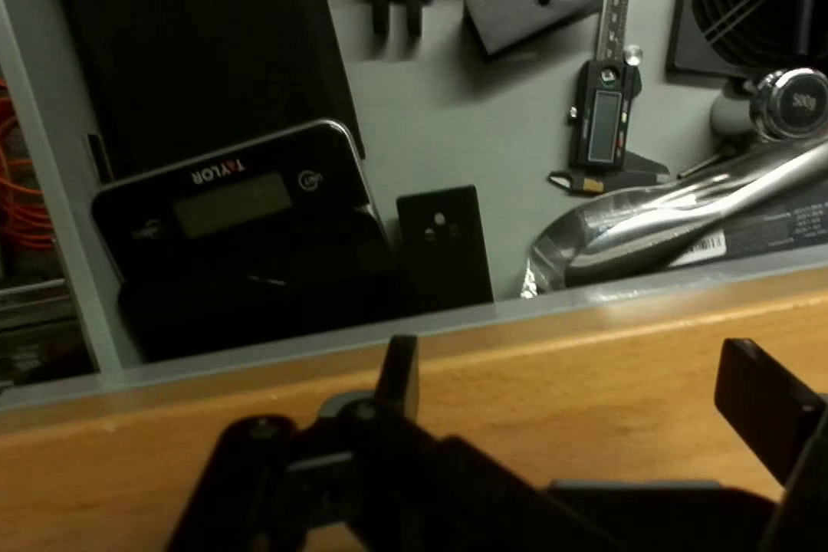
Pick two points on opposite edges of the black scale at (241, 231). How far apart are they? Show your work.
Physical size: about 14.7 cm
Edge pixels: (121, 290), (372, 213)
Size in pixels = sqrt((372 - 121)^2 + (290 - 213)^2) = 263 px
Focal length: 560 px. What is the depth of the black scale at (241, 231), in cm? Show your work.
Distance = focal length * physical size / size in pixels = 560 * 14.7 / 263 = 31.3 cm
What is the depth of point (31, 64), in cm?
28.6
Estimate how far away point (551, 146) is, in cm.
34.3
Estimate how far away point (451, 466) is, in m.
0.091
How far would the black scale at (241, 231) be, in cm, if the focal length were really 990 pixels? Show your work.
Distance = focal length * physical size / size in pixels = 990 * 14.7 / 263 = 55.3 cm
